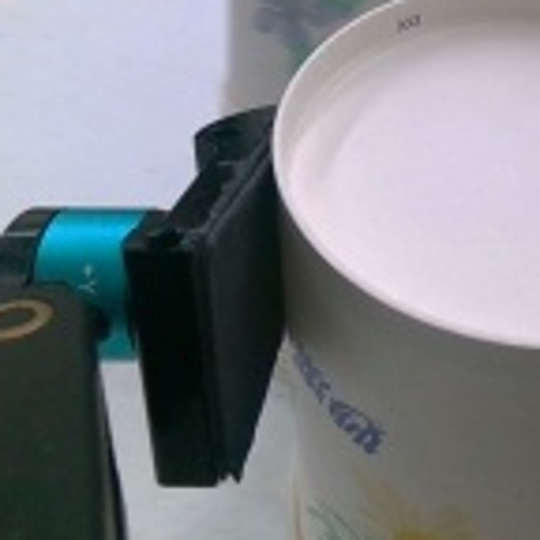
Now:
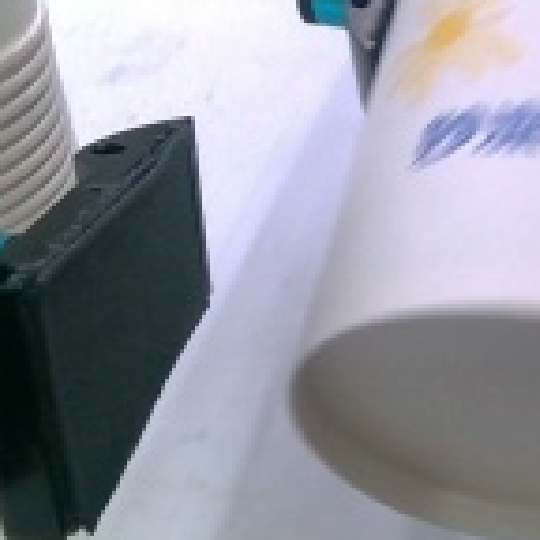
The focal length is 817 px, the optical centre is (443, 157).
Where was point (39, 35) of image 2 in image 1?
hidden
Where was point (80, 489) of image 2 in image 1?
on the gripper
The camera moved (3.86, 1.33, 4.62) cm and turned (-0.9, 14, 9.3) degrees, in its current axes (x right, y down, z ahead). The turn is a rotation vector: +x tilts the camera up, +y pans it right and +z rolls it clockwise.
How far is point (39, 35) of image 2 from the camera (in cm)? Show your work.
In image 1: hidden, so can't triangulate
Depth by eye ≈ 19.0 cm
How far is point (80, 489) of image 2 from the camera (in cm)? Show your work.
In image 1: it moves with the camera, so can't triangulate
Depth by eye ≈ 7.3 cm
